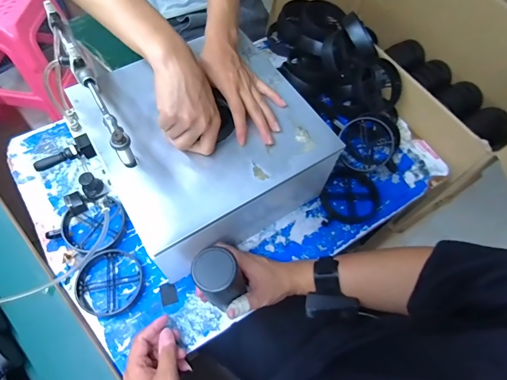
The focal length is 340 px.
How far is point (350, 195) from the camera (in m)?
0.588
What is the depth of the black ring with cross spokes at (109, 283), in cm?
51.5
